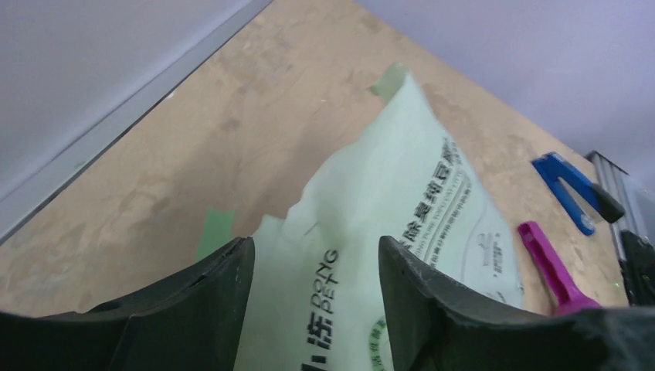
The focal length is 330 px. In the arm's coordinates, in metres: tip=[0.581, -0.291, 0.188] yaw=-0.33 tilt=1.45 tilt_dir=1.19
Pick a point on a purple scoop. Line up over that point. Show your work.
Purple scoop: at (555, 270)
Spot straight below the gripper: (300, 262)
Gap right in the image: about 0.379 m
Gap up in the image: about 0.091 m, ignoring height (the point only appears below the landing spot because of the viewpoint)
Image right, in the arm's axes = (cos(yaw), sin(yaw)) = (cos(-0.33), sin(-0.33)) = (0.946, -0.324)
Image up, in the arm's axes = (-sin(yaw), cos(yaw)) = (0.324, 0.946)
Move = gap right * image right + gap up * image up = 0.379 * (0.946, -0.324) + 0.091 * (0.324, 0.946) = (0.388, -0.037) m
Goal = tip + move = (0.581, -0.291) + (0.388, -0.037) = (0.969, -0.328) m
Distance to move = sqrt(0.388^2 + (-0.037)^2) = 0.390 m
Lined up already (within 0.02 m)? 0.390 >= 0.02, so no
